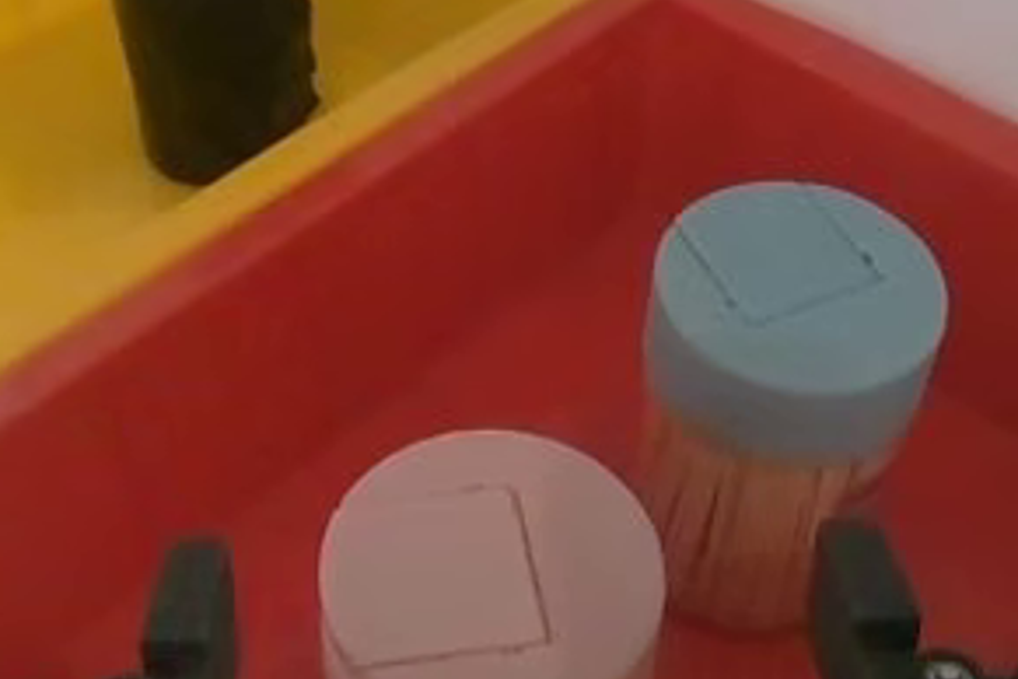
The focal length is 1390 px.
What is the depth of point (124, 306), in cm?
25.0
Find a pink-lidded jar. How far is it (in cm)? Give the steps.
Position in the image: (495, 586)
Endpoints: (323, 653), (655, 636)
Size in pixels = √((655 − 323)² + (653 − 636)²) = 332 px
Real size ≈ 4.6 cm
Distance = focal length × real size / size in pixels = 1390 × 4.6 / 332 = 19.3 cm
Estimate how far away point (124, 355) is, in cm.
24.6
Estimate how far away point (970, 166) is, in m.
0.283
